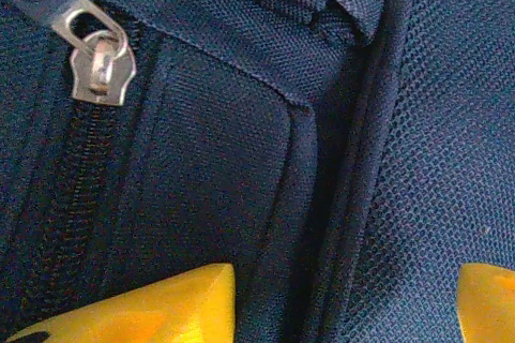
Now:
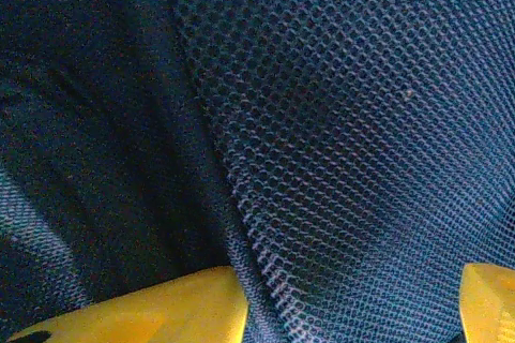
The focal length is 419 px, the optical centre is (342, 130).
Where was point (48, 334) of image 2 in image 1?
on the gripper
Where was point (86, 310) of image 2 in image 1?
on the gripper
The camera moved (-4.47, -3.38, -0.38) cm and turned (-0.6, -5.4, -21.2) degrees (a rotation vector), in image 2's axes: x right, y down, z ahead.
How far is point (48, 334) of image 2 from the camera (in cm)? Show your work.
In image 1: it moves with the camera, so can't triangulate
Depth ≈ 6.4 cm
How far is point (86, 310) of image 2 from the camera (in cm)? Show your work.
In image 1: it moves with the camera, so can't triangulate
Depth ≈ 7.1 cm
